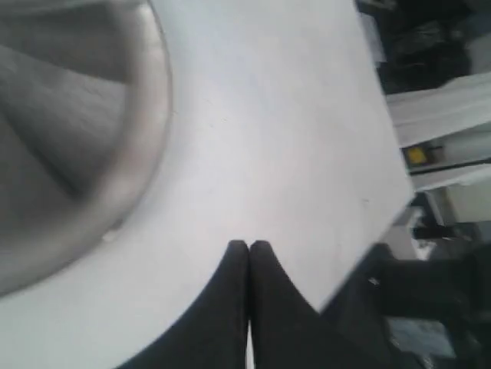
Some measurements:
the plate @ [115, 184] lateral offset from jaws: left 8.0 cm
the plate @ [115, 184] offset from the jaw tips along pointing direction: 11.1 cm
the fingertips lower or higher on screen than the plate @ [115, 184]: lower
